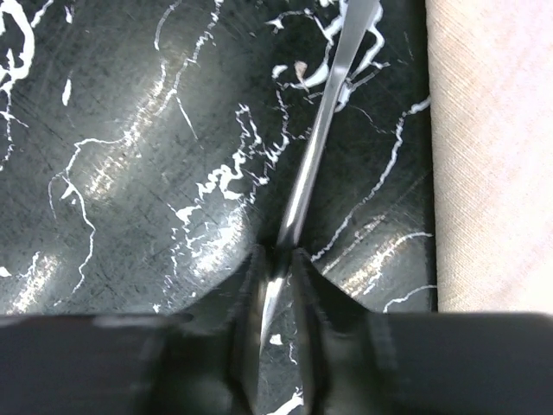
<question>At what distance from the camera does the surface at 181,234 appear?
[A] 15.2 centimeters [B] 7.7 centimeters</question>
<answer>[A] 15.2 centimeters</answer>
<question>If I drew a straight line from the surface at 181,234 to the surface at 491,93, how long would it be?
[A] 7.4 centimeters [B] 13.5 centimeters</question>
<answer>[B] 13.5 centimeters</answer>
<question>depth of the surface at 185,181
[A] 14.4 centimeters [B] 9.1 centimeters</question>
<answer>[A] 14.4 centimeters</answer>
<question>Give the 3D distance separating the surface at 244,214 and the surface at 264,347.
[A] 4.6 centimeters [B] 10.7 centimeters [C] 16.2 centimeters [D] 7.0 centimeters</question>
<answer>[D] 7.0 centimeters</answer>
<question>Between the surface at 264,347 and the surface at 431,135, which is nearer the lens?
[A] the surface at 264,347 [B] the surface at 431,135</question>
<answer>[B] the surface at 431,135</answer>
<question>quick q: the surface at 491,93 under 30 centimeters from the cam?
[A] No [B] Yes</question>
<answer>[B] Yes</answer>
